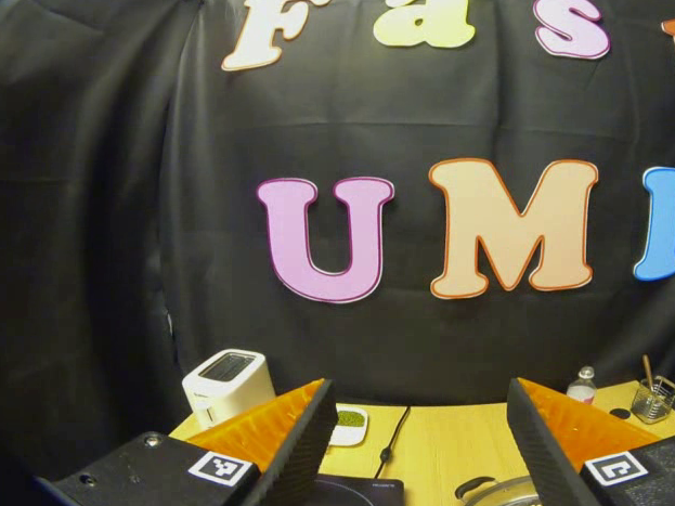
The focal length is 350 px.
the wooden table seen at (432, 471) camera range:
0.516 meters.
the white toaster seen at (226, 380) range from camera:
0.656 meters.
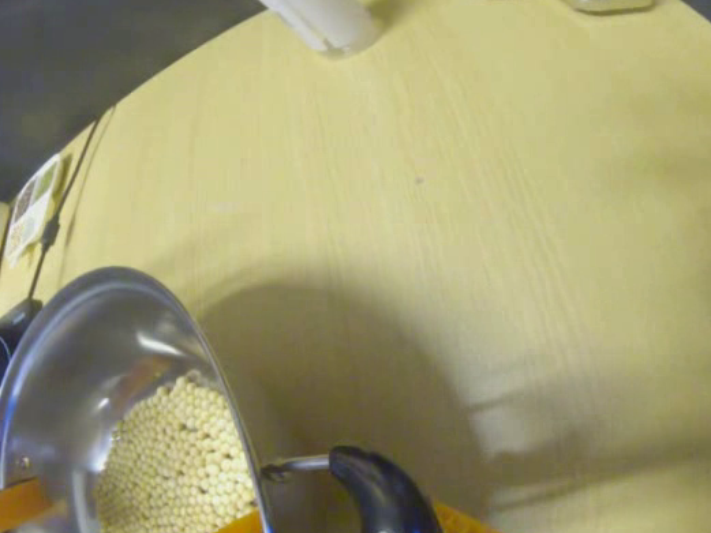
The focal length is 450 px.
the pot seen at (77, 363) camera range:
0.221 meters.
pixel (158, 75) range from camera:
0.510 meters.
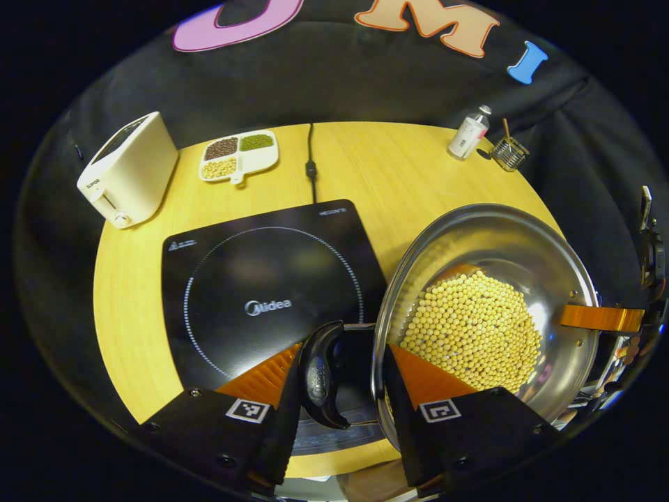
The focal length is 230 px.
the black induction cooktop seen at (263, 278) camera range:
0.224 meters.
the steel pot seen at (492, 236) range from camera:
0.168 meters.
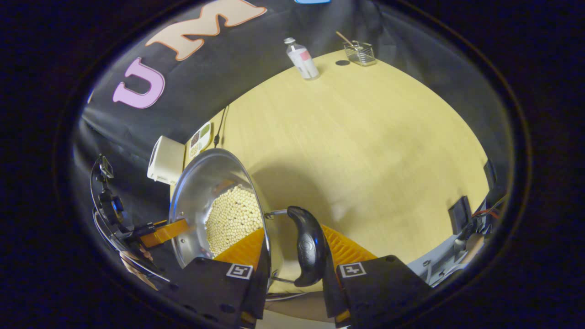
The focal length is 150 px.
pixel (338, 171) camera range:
0.279 meters.
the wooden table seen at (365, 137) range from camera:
0.277 meters.
